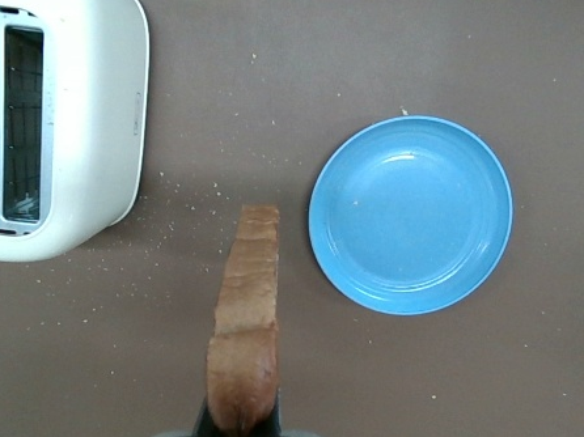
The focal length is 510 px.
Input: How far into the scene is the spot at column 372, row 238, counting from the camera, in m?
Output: The depth is 0.519 metres.
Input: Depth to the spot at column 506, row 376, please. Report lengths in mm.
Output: It's 568 millimetres away.
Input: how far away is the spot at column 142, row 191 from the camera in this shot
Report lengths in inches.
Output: It's roughly 19.8 inches from the lens.
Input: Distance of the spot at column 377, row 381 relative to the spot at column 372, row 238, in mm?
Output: The distance is about 165 millimetres.
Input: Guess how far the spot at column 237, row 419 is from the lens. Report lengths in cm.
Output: About 12.5 centimetres from the camera.
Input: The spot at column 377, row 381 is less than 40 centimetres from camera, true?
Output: No
